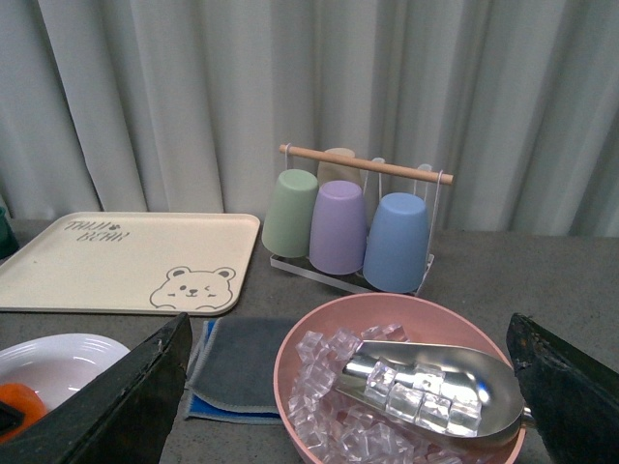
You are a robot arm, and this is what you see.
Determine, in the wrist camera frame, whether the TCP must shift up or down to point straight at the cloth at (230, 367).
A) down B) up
A
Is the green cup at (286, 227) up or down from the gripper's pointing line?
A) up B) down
B
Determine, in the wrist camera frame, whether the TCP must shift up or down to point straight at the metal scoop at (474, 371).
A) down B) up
A
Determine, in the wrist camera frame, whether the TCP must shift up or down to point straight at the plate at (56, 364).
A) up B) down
B
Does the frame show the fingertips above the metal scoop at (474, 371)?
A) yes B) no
A
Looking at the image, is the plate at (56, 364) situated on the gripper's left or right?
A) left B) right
A
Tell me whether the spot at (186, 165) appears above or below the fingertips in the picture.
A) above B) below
A
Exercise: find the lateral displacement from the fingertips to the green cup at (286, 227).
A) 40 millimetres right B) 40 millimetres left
B
